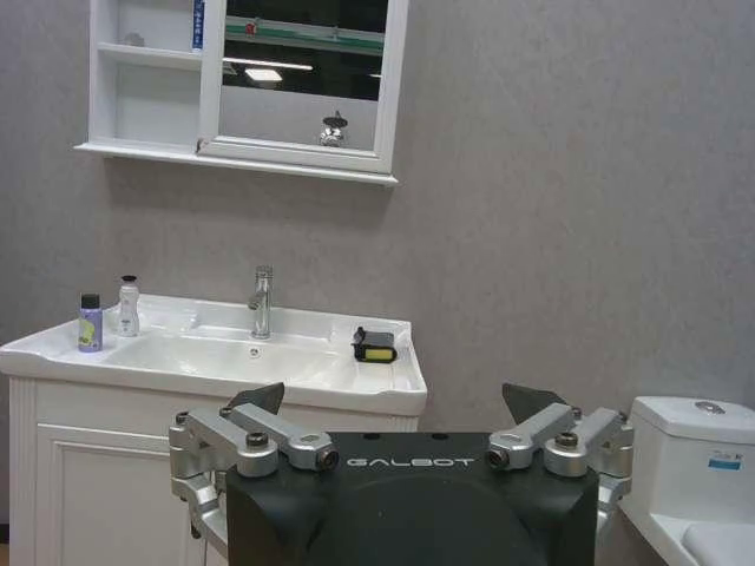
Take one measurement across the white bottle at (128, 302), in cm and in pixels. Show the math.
True span ≈ 15.1 cm
Edges: (128, 275), (128, 336)
Span in the image = 336 - 275 = 61 px
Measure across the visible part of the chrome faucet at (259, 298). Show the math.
True span ≈ 19.8 cm
Edges: (258, 339), (261, 266)
Span in the image = √((261 - 258)² + (339 - 266)²) = 73 px
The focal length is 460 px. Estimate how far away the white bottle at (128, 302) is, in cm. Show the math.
Distance from the camera = focal length × true span / span in the image = 460 × 15.1 / 61 = 113.9 cm
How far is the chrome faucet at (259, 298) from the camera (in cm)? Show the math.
Distance from the camera = focal length × true span / span in the image = 460 × 19.8 / 73 = 124.8 cm
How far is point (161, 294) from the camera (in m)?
1.270
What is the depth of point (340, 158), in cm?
110.5
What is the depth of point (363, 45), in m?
1.081
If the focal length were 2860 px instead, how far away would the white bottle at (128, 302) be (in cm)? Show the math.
Distance from the camera = focal length × true span / span in the image = 2860 × 15.1 / 61 = 708.0 cm
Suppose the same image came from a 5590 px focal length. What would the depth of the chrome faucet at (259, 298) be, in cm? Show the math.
Distance from the camera = focal length × true span / span in the image = 5590 × 19.8 / 73 = 1516.2 cm
